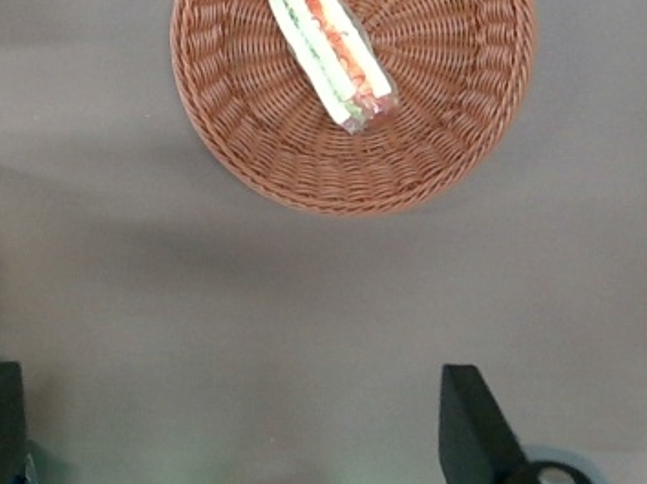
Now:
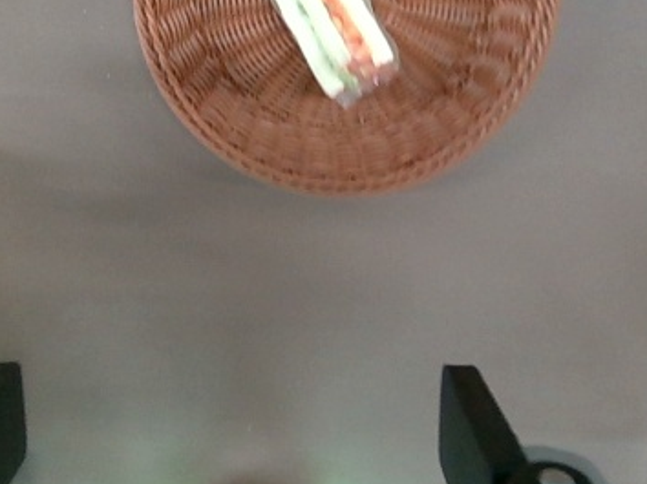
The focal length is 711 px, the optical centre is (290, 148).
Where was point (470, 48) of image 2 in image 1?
[461, 86]
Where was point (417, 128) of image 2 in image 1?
[417, 156]
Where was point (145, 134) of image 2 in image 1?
[179, 166]
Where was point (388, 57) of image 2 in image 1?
[387, 90]
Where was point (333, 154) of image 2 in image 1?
[344, 180]
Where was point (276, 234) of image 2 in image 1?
[295, 256]
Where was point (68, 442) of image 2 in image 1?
[105, 454]
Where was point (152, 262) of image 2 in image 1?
[184, 282]
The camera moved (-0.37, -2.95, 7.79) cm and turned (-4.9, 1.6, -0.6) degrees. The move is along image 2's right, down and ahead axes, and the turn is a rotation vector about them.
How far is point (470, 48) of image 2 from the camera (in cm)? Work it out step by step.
In image 1: (461, 86)
Lens distortion: small
With the camera's turn undone = (461, 86) rotated by (4.9, -1.6, 0.6) degrees = (443, 26)
Parallax in x = 443 − 470 = -27 px
Pixels from centre = 443 − 290 = 153 px
Depth = (focal length × move right − pixels from centre × move ahead) / parallax = (711 × (-0.37) − 153 × 7.79) / (-27) = (-263.07 − 1191.87) / (-27) = -1454.94 / (-27) = 53.9 cm
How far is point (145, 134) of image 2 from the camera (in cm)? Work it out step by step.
In image 1: (179, 166)
Lens distortion: small
With the camera's turn undone = (179, 166) rotated by (4.9, -1.6, 0.6) degrees = (159, 104)
Parallax in y = 104 − 134 = -30 px
Pixels from centre = 104 − 148 = -44 px
Depth = (focal length × move down − pixels from centre × move ahead) / parallax = (711 × (-2.95) − (-44) × 7.79) / (-30) = (-2097.45 − (-342.76)) / (-30) = -1754.69 / (-30) = 58.5 cm
